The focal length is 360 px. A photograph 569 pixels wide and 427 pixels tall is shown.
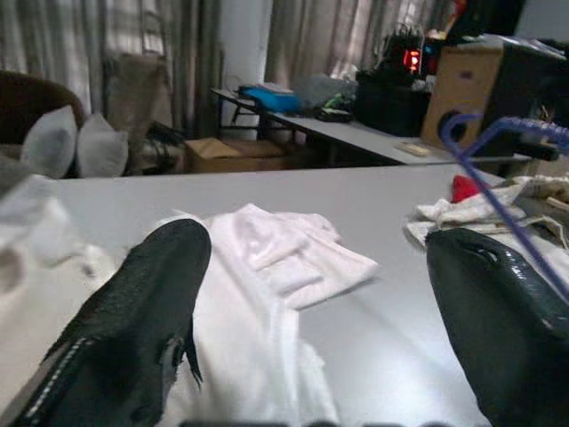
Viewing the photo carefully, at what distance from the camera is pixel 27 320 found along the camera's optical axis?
0.513 feet

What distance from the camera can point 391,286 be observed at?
1.359 ft

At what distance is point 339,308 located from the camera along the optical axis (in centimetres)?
36.4

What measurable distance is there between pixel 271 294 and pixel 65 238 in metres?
0.140

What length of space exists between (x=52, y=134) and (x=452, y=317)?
1.285 meters

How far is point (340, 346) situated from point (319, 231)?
208 mm

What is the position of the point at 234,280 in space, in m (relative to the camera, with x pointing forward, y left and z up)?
(0.242, 0.036, -0.043)

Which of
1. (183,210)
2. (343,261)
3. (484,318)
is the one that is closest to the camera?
(484,318)

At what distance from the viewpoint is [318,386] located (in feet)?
0.754

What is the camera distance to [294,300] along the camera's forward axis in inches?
14.36

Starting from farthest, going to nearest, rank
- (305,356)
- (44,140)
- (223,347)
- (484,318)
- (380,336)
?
(44,140) > (380,336) > (305,356) > (223,347) > (484,318)

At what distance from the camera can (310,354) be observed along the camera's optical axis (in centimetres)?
24.7

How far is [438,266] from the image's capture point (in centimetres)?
9.5

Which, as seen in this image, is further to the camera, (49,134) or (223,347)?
(49,134)

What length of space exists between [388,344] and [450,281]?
0.859ft

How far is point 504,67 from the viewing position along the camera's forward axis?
1.078 meters

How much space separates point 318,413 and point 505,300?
182mm

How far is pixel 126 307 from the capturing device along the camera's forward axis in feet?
0.202

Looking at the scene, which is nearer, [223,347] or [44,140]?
[223,347]

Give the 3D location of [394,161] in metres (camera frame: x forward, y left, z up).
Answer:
(1.023, -0.295, 0.150)

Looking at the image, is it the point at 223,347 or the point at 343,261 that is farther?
the point at 343,261

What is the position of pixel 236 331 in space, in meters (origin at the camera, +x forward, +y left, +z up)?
(0.201, 0.029, -0.064)
